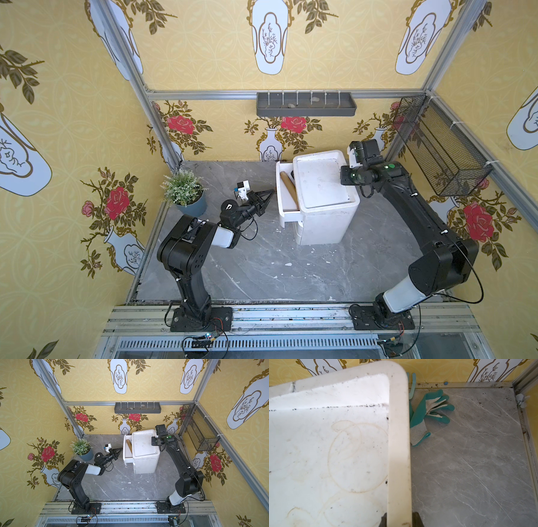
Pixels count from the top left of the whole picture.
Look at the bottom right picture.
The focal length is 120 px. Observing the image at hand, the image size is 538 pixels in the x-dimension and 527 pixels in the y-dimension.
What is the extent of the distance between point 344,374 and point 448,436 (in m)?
0.33

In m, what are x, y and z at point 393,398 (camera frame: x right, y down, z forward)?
(-0.009, -0.035, 0.104)

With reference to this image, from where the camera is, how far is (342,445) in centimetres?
12.6

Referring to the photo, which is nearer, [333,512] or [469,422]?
[333,512]

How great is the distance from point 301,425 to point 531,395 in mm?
627

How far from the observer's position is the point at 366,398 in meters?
0.13

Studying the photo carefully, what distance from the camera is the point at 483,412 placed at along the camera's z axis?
1.322ft

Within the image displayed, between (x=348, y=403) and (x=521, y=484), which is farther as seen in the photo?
(x=521, y=484)

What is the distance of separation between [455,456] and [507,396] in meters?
0.27

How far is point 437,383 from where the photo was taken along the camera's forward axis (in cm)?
44.2

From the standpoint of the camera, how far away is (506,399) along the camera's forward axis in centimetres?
41.5

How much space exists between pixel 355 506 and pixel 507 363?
528mm

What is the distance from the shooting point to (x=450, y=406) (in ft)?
1.27

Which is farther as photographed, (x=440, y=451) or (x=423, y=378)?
(x=423, y=378)

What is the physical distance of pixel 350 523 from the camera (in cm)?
10.1

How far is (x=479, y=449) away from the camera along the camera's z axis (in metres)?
0.37

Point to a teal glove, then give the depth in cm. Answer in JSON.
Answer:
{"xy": [430, 408], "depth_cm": 38.6}

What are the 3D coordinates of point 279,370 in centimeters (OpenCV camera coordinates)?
(-43.8, -23.7, 41.6)
